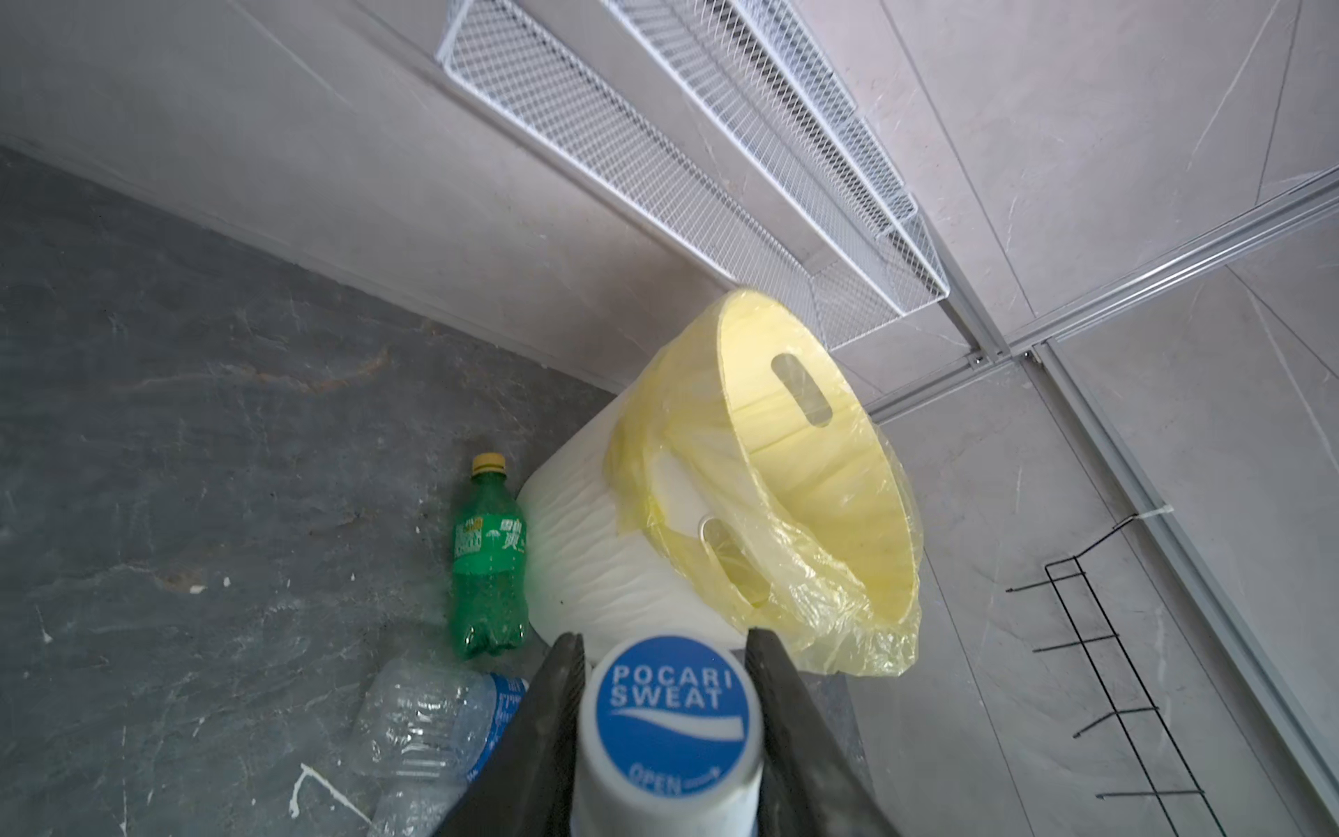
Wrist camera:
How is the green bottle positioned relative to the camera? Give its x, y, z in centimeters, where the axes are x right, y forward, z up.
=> (-14.4, 37.7, -16.6)
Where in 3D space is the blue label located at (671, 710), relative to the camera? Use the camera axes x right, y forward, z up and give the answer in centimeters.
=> (0.0, 6.9, -4.3)
